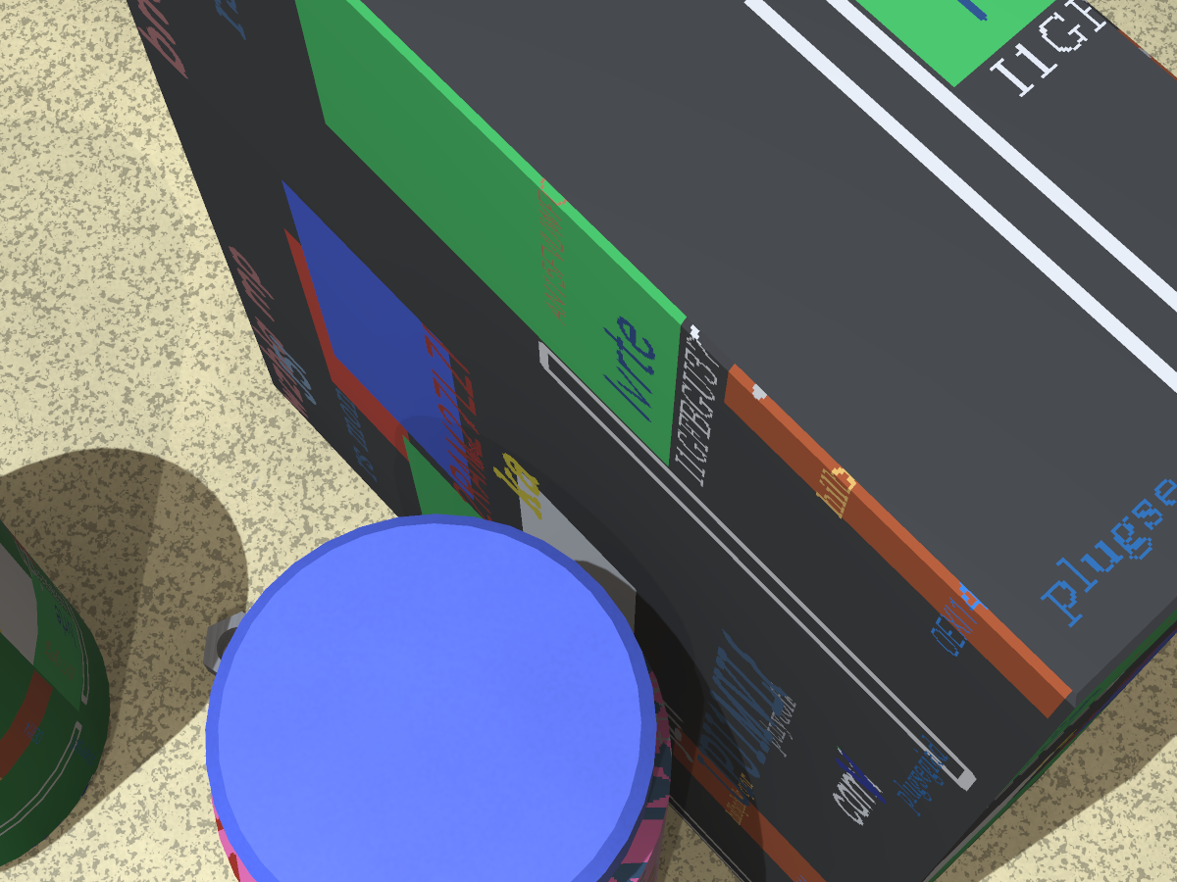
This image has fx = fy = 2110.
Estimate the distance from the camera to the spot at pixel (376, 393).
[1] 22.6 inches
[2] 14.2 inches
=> [2]
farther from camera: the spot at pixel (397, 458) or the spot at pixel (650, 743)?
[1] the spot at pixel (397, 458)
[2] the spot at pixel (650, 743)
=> [1]
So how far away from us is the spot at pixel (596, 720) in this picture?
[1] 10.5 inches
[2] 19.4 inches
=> [1]
